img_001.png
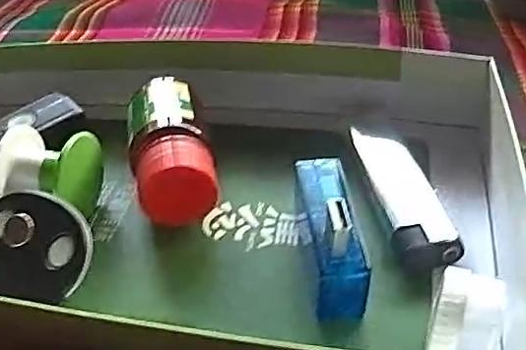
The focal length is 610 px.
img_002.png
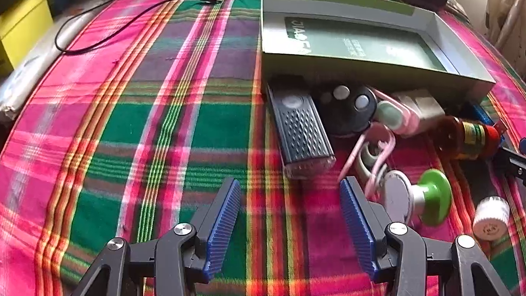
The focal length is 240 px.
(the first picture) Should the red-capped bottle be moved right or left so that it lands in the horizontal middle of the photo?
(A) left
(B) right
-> B
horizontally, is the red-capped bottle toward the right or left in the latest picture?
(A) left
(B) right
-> B
